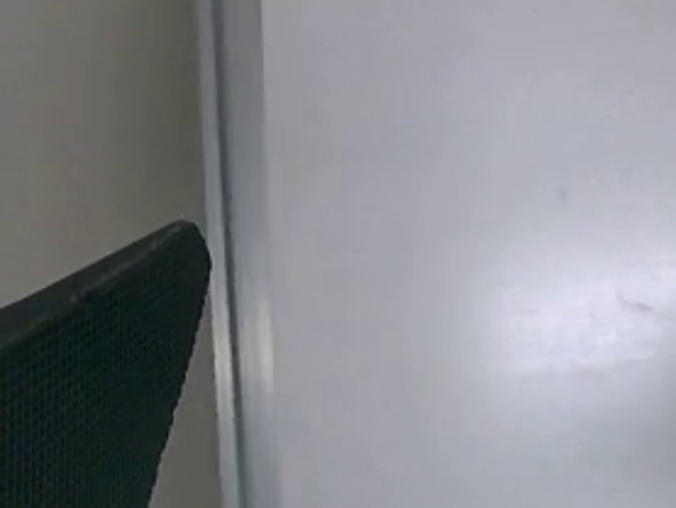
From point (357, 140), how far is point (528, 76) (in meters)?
0.092

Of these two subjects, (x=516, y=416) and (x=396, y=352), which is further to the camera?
(x=396, y=352)

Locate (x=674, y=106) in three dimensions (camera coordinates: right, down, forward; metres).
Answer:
(0.147, -0.064, 0.400)

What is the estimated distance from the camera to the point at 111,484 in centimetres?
12.6

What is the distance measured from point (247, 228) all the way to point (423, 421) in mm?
137

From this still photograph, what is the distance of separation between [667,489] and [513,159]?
0.157 meters

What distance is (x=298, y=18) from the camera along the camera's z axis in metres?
0.495

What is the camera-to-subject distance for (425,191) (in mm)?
455

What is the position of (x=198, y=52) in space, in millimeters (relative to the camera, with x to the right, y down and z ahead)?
(-81, -119, 574)

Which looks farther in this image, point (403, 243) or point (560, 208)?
point (403, 243)

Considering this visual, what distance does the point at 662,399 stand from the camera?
39.8cm

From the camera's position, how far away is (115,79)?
0.521 metres

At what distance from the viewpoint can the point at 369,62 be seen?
474 mm

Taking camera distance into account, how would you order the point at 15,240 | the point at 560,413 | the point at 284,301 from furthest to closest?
the point at 284,301, the point at 15,240, the point at 560,413

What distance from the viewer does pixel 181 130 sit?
56.1cm

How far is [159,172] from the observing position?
543mm

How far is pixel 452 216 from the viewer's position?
448 millimetres

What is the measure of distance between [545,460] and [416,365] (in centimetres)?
7.3

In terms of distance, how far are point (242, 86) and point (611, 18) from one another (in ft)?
0.665

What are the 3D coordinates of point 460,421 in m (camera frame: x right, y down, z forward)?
(0.056, 0.075, 0.441)

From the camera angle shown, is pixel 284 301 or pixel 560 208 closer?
pixel 560 208

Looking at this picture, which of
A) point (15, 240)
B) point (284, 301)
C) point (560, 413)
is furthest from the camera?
point (284, 301)

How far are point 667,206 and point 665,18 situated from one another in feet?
0.278
